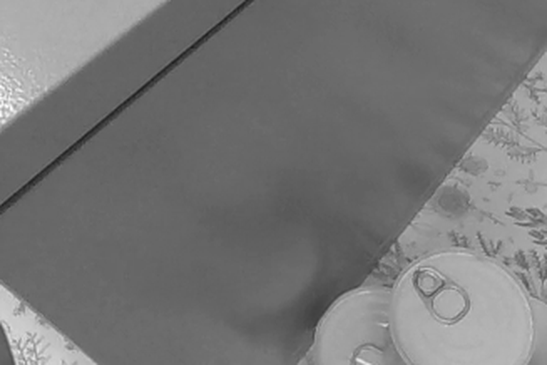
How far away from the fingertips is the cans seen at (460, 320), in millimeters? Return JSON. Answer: {"value_mm": 256}
